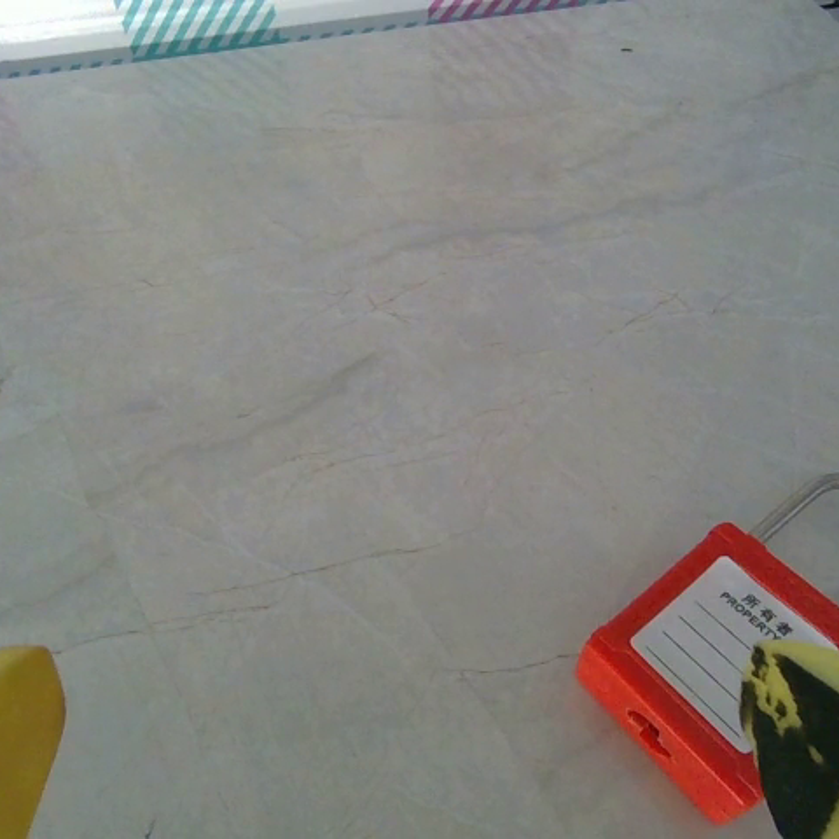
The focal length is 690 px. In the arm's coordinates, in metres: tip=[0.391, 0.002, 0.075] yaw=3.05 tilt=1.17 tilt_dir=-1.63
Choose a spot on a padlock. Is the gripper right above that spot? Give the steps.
Padlock: pixel (663, 665)
Going straight down, the gripper lands at: (420, 790)
Offset right in the image ≈ 0.049 m
Offset up in the image ≈ 0.017 m
Image right, in the arm's axes = (cos(yaw), sin(yaw)) = (cos(3.05), sin(3.05)) = (-0.996, 0.091)
Image up, in the arm's axes = (-sin(yaw), cos(yaw)) = (-0.091, -0.996)
Move = offset right × image right + offset up × image up = 0.049 × (-0.996, 0.091) + 0.017 × (-0.091, -0.996) = (-0.050, -0.012) m
New position = tip + move = (0.391, 0.002) + (-0.050, -0.012) = (0.341, -0.010) m
Distance to move = √((-0.050)² + (-0.012)²) = 0.051 m
Lined up (within 0.02 m)? 0.051 ≥ 0.02, so no
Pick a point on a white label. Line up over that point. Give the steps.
White label: pixel (698, 642)
Going straight down, the gripper lands at: (420, 790)
Offset right in the image ≈ 0.056 m
Offset up in the image ≈ 0.020 m
Image right, in the arm's axes = (cos(yaw), sin(yaw)) = (cos(3.05), sin(3.05)) = (-0.996, 0.091)
Image up, in the arm's axes = (-sin(yaw), cos(yaw)) = (-0.091, -0.996)
Move = offset right × image right + offset up × image up = 0.056 × (-0.996, 0.091) + 0.020 × (-0.091, -0.996) = (-0.058, -0.015) m
New position = tip + move = (0.391, 0.002) + (-0.058, -0.015) = (0.333, -0.013) m
Distance to move = √((-0.058)² + (-0.015)²) = 0.060 m
Lined up already (within 0.02 m)? 0.060 ≥ 0.02, so no
